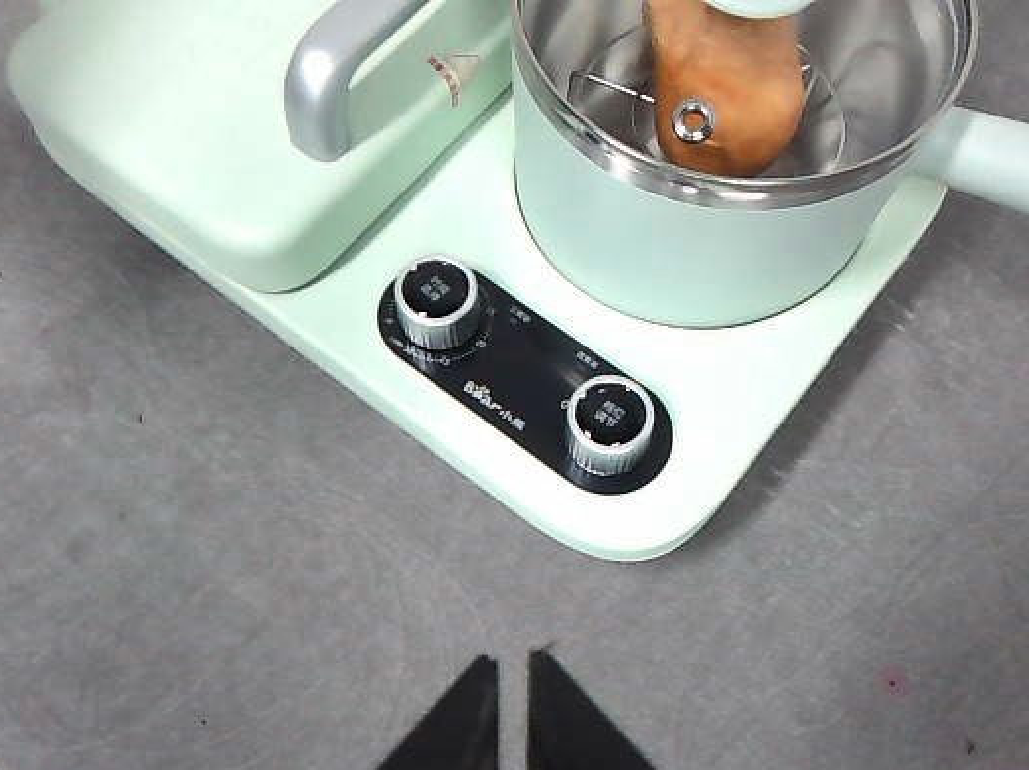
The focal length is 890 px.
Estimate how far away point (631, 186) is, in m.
0.295
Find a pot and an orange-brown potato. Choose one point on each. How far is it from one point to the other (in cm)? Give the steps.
Pot: at (672, 245), depth ≈ 31.4 cm
Orange-brown potato: at (737, 64), depth ≈ 30.2 cm
Difference in the image plane ≈ 6.1 cm
Depth difference = 31.4 - 30.2 = 1.2 cm
Total distance = sqrt(difference in the image plane^2 + depth difference^2) = sqrt(6.1^2 + 1.2^2) = 6.2 cm
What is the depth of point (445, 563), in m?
0.386
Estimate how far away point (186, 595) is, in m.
0.382
